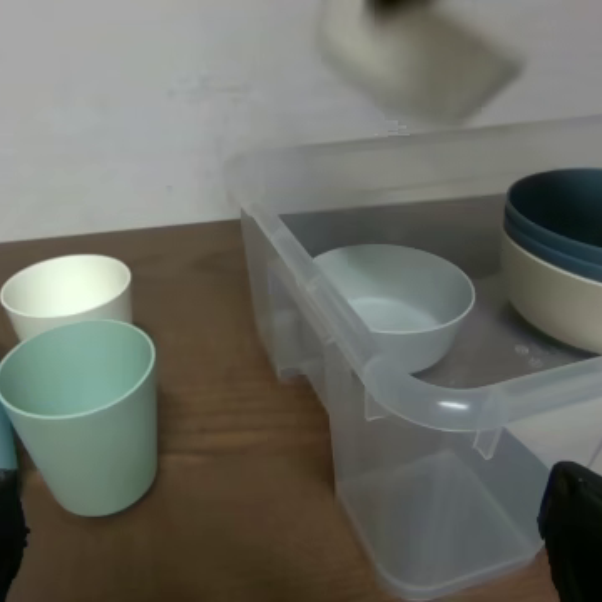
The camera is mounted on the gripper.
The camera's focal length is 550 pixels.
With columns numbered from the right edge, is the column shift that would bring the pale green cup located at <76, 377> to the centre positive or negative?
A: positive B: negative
B

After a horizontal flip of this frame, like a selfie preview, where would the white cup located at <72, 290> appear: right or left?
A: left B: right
B

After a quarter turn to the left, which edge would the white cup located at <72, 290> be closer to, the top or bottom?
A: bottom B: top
A

